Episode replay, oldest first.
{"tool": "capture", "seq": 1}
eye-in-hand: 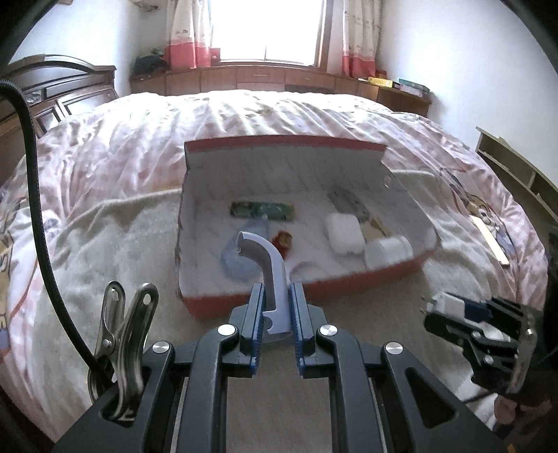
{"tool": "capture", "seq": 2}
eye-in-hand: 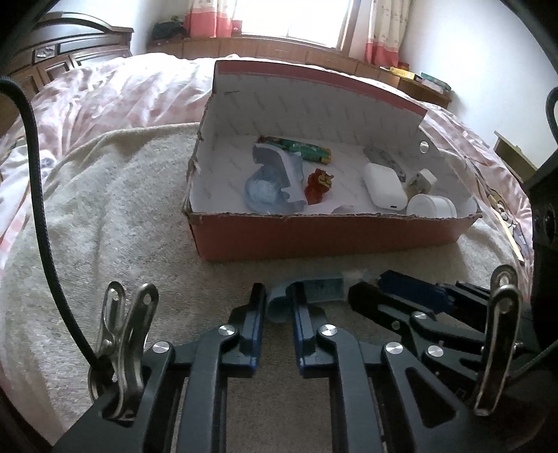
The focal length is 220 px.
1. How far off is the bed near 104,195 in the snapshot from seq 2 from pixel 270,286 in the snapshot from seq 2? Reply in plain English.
approx 17.3 cm
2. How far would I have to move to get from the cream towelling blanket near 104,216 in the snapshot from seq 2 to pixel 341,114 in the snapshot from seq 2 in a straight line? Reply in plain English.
I'd say 27.2 cm.
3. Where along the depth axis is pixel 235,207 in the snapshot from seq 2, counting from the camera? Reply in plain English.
That's 16.4 cm.
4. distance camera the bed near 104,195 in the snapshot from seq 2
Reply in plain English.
14.8 cm, roughly.
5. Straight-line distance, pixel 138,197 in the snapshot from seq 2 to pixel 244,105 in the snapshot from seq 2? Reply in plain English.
Close to 14.3 cm.
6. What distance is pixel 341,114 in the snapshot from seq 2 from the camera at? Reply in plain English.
About 22.3 cm.
